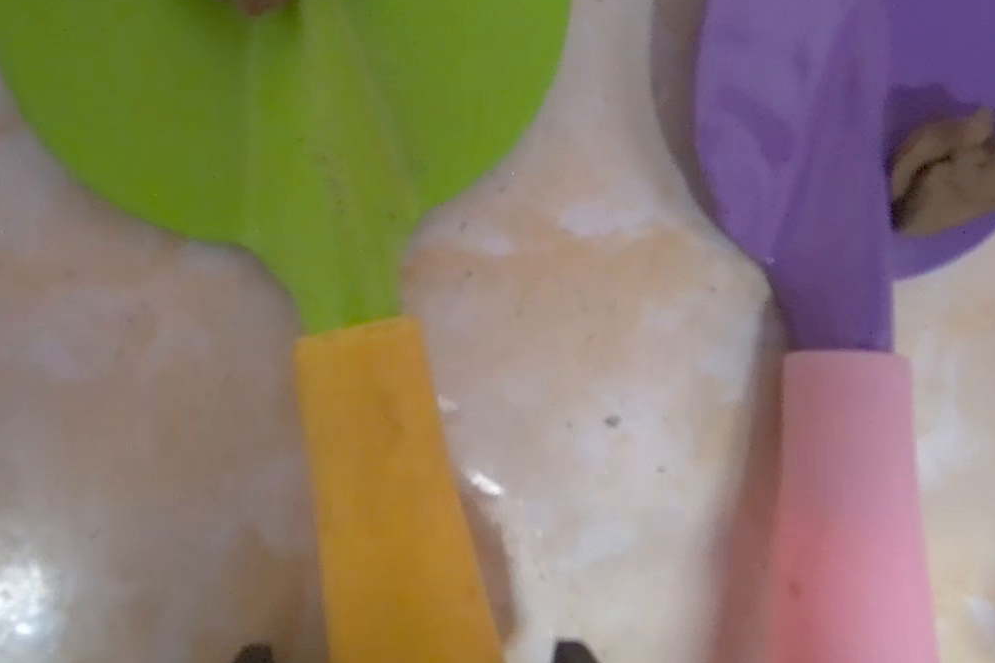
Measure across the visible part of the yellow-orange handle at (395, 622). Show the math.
Actual size ≈ 1.9 cm
Opposite edges: (326, 633), (490, 608)
Size in pixels = √((490 − 326)² + (633 − 608)²) = 166 px
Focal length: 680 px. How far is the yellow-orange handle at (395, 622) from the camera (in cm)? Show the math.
Depth = focal length × actual size ÷ size in pixels = 680 × 1.9 ÷ 166 = 7.8 cm
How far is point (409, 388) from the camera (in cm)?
8.1
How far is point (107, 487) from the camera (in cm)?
9.1
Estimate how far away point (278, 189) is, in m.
0.087
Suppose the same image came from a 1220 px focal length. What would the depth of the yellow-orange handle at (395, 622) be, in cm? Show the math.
Depth = focal length × actual size ÷ size in pixels = 1220 × 1.9 ÷ 166 = 14.0 cm
